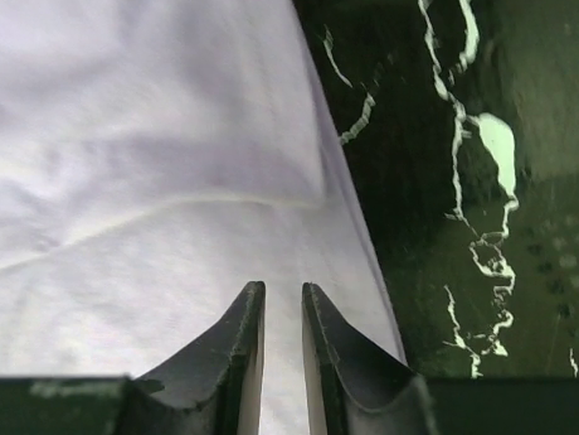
Input: Estimate the distance from the camera to pixel column 292, row 409. Use millimetres.
Output: 193 mm
Input: Which of the two, pixel column 414, row 72 or pixel column 287, row 338, is further from the camera?
Output: pixel column 287, row 338
Input: distance from camera to pixel column 193, row 220 (millimetres)?
Output: 172 mm
Input: Let me know the depth of pixel column 336, row 347. Use millimetres.
Output: 95 mm
Input: What is the distance between pixel column 426, row 358 and pixel column 193, row 220, measured point to point (millimetres)?
Output: 97 mm
Input: Find the depth of pixel column 426, row 358. Use millimetres.
Output: 177 mm
